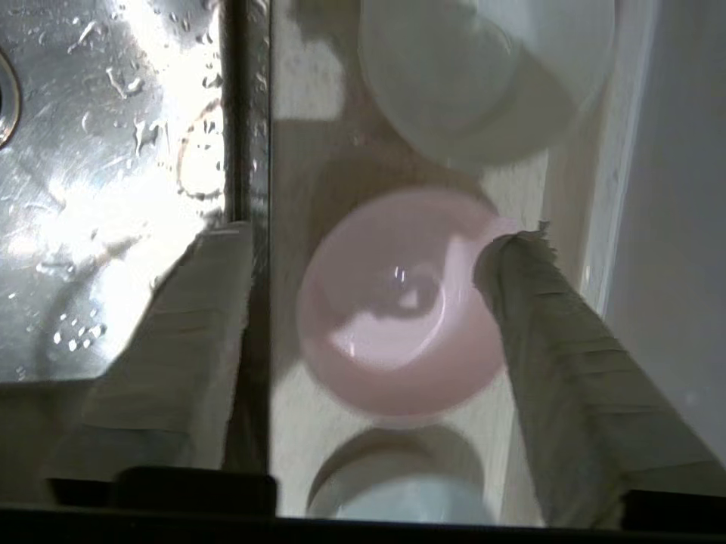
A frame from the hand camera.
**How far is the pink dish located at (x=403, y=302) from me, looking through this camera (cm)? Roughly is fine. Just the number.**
29

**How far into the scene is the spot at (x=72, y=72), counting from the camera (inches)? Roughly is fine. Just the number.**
15

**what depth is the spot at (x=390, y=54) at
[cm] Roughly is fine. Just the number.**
25

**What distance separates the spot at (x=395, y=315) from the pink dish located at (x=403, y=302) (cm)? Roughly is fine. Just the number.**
1

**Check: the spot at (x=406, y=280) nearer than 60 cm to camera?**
yes

